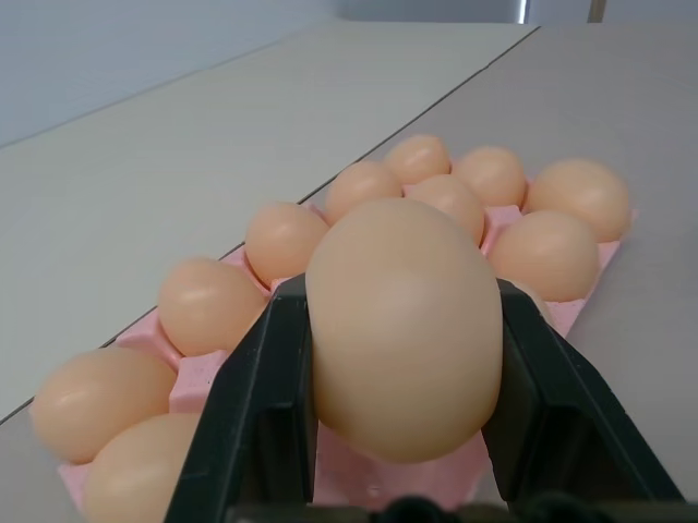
Query: closer to camera: point (259, 258) or point (483, 165)?
Result: Point (259, 258), it seems.
Query: At what distance from the camera does point (593, 244) appear?
Result: Approximately 16.2 centimeters.
Query: How far does the camera sit from point (225, 294)?
Result: That's 16.2 centimeters.
Query: Which lies at the greater depth: point (420, 290) or point (286, 264)?
Result: I'd go with point (286, 264).
